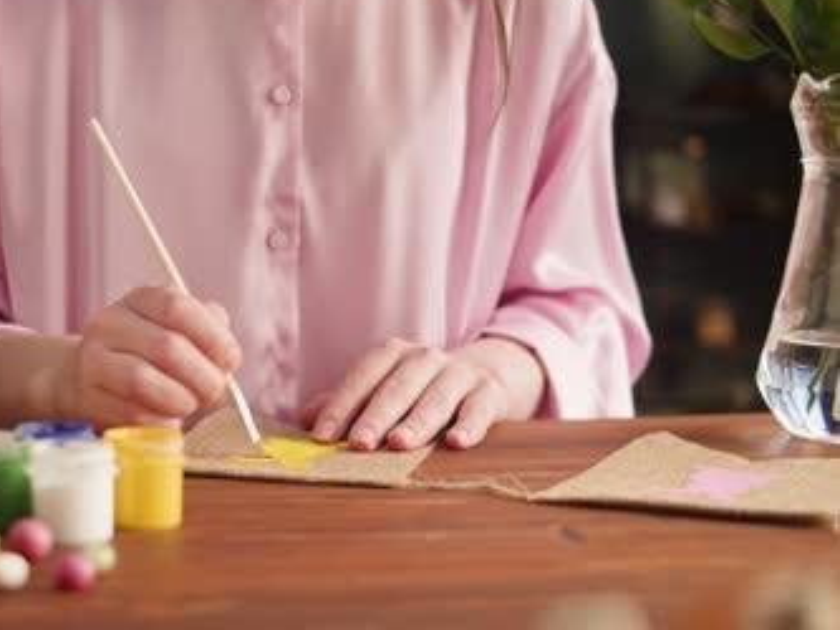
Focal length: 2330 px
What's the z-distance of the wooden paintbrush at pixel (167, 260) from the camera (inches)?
approx. 44.8 in

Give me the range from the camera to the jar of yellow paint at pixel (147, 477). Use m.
approx. 0.980 m

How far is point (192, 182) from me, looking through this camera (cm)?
approx. 136.9 cm

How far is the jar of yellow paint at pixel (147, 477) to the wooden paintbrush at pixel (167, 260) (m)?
approx. 0.183 m

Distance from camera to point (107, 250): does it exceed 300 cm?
no

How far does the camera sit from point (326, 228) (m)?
approx. 1.378 m

